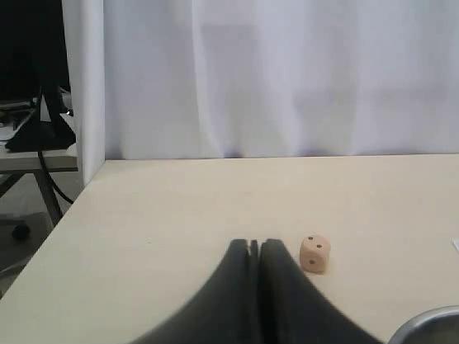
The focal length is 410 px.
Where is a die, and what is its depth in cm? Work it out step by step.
Pixel: (314, 251)
Opposite edges: (311, 272), (317, 235)
Size in pixels = √((317 − 311)² + (272 − 235)²) = 37 px
Physical size ≈ 3.9 cm
Depth = focal length × physical size ÷ size in pixels = 410 × 3.9 ÷ 37 = 43.2 cm
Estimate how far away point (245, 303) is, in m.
0.080
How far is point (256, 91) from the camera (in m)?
0.640
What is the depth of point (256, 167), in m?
0.663
